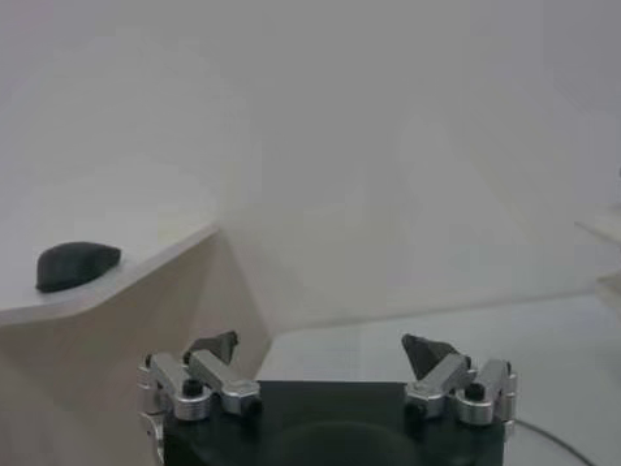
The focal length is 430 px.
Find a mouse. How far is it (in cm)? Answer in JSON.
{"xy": [77, 263], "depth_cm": 43.3}
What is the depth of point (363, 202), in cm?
65.1
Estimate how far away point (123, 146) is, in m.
0.692
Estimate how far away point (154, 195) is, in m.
0.705
